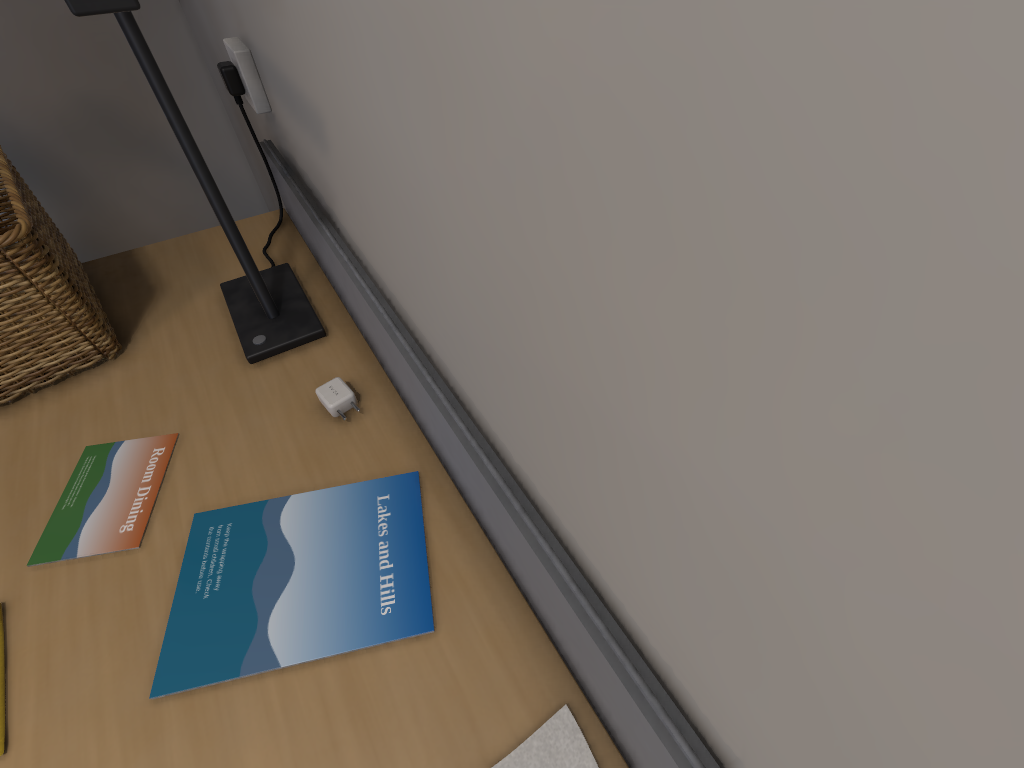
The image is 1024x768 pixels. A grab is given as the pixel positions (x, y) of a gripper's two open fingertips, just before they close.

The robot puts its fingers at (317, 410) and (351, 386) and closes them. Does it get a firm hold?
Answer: Yes

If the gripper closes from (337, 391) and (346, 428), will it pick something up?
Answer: No

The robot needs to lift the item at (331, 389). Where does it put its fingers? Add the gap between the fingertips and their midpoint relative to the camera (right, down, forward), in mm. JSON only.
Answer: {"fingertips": [[321, 417], [360, 392]], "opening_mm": 58, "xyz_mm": [-218, 27, 593]}

